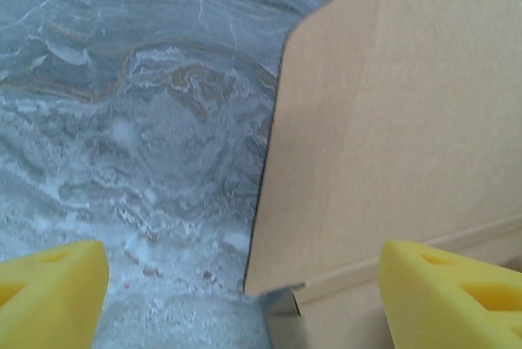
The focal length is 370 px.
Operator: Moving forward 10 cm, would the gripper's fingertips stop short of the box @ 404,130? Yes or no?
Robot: no
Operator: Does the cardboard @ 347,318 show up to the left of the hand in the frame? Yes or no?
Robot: no
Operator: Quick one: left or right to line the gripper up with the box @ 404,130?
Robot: right
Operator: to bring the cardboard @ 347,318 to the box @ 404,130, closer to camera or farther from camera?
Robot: closer
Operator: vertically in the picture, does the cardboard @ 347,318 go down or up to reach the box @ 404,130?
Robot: up
